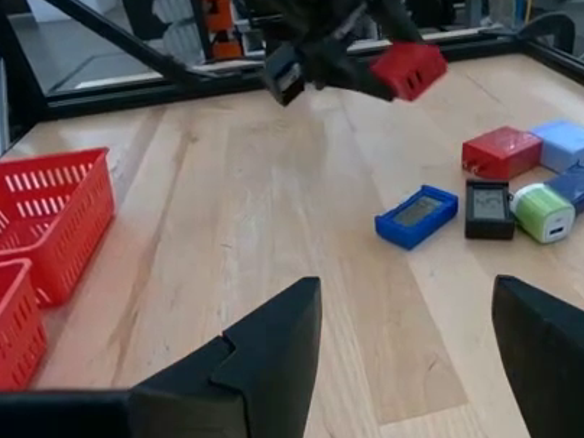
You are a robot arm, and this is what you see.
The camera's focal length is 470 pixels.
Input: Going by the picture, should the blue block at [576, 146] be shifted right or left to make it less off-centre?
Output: Left
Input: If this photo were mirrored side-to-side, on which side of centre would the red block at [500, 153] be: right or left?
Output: Left
